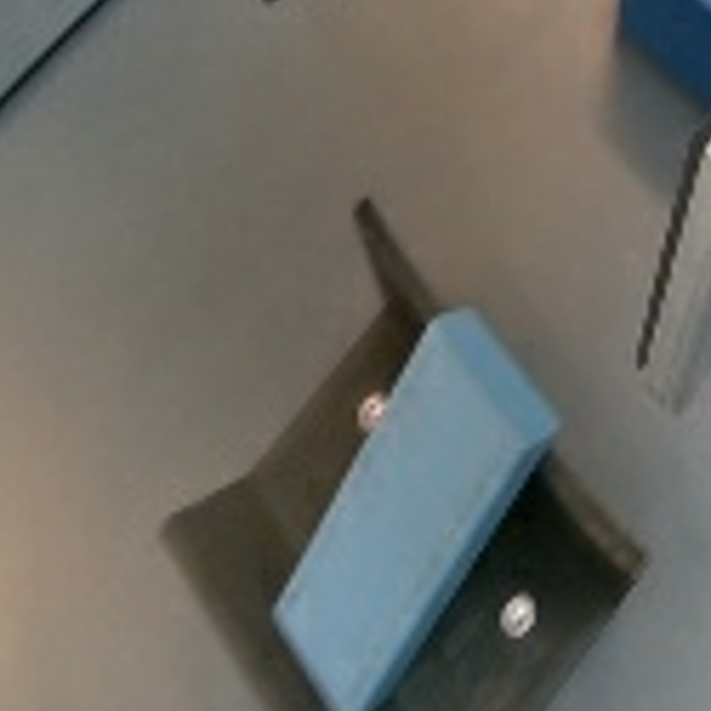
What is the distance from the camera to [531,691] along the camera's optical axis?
30.3 cm

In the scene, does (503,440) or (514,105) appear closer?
(503,440)

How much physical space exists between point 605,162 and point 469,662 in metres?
0.16

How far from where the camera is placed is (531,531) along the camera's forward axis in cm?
31.4

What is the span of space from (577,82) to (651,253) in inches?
2.49

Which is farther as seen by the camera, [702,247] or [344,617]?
[344,617]

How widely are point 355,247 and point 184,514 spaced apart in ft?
0.34

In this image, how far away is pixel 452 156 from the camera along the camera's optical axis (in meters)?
0.36

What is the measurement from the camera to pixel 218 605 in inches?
11.78

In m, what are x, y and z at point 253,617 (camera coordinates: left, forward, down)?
(0.033, 0.302, 0.065)

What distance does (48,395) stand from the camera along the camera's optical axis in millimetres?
370

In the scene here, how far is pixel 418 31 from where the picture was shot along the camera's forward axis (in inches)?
14.86

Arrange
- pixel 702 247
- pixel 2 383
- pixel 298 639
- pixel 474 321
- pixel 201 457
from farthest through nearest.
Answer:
1. pixel 2 383
2. pixel 201 457
3. pixel 298 639
4. pixel 474 321
5. pixel 702 247

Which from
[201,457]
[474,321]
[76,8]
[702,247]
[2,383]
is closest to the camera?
[702,247]

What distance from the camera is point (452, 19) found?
376 mm

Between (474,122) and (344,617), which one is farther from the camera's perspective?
(474,122)

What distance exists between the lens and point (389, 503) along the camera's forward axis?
0.27 metres

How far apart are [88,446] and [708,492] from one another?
0.24 metres

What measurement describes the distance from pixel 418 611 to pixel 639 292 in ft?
0.44

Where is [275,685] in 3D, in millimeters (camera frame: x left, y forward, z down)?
(25, 291, 79)

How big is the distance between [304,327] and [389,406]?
96 millimetres

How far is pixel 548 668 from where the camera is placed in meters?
0.30

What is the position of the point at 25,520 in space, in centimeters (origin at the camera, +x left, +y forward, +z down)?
(12.8, 35.9, 4.8)
